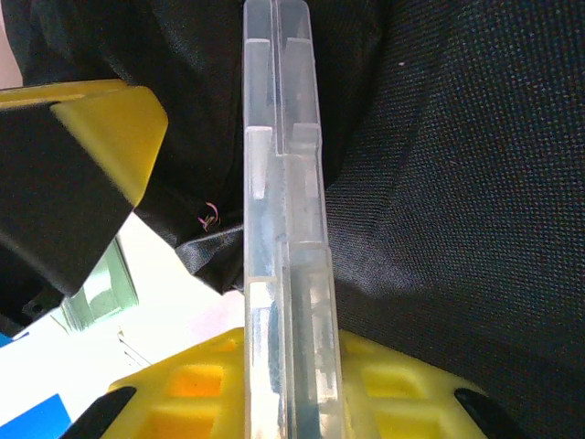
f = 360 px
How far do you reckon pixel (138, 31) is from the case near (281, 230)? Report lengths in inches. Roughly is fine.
About 5 inches
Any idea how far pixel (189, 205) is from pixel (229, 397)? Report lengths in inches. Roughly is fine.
About 5 inches
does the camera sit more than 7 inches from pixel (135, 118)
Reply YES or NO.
NO
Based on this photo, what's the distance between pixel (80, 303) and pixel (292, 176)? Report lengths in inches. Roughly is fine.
About 20 inches
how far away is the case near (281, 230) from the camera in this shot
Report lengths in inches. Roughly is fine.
About 3 inches
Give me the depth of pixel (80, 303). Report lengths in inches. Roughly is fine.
About 18 inches
